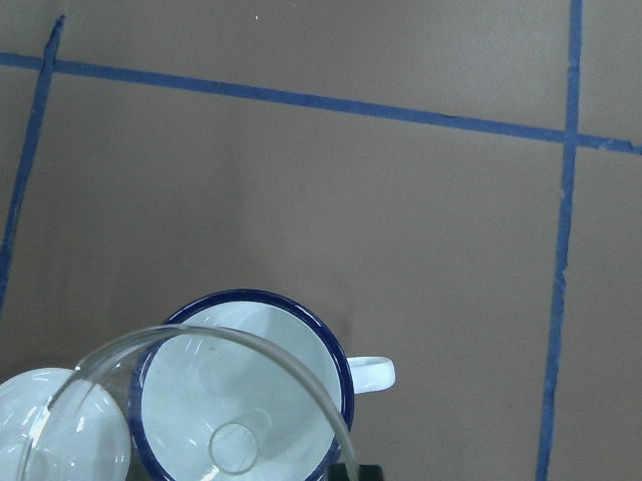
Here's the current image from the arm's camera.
(1) I'd like to know the distance between the spot at (592, 98) and the spot at (466, 407).
A. 24.5 cm
B. 44.8 cm
Solution: A
(2) I want to know how far the spot at (466, 407) is from the camera.
A. 33.4 cm
B. 67.6 cm
C. 16.5 cm
Solution: A
(3) Can you tell how far the spot at (153, 288) is from the camera?
A. 33.2 cm
B. 63.8 cm
Solution: A
(4) Depth reading at the spot at (592, 98)?
A. 36.6 cm
B. 24.4 cm
Solution: A
(5) Straight-line distance, the spot at (532, 104) to the spot at (153, 288)?
A. 30.0 cm
B. 14.7 cm
Solution: A
(6) For this image, determine the depth of the spot at (50, 88).
A. 34.5 cm
B. 18.8 cm
Solution: A
